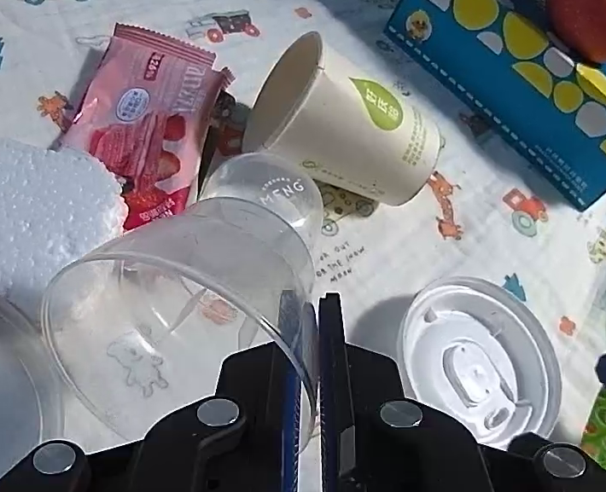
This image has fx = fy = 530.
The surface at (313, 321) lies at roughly 12cm from the camera.
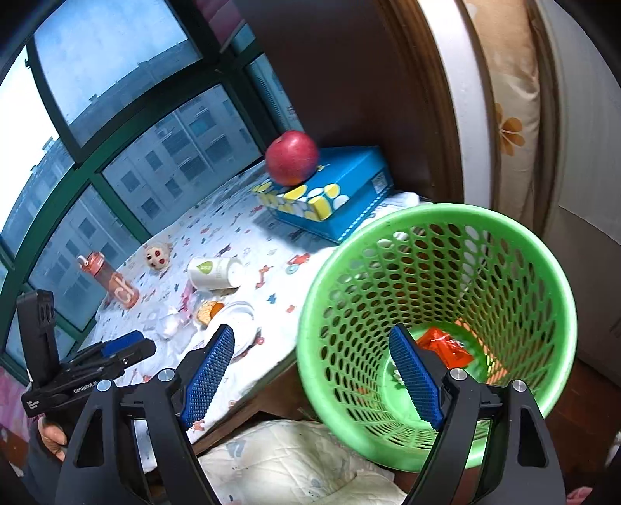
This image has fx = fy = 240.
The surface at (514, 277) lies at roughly 20cm from the camera.
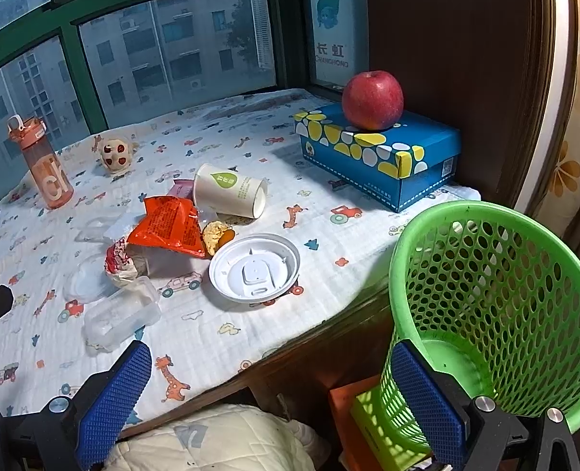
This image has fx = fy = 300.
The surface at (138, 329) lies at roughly 27cm from the camera.
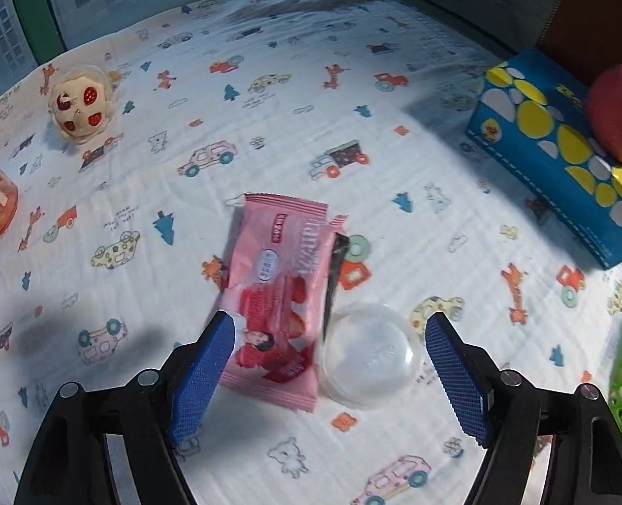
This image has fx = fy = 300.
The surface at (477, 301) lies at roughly 20cm from the camera.
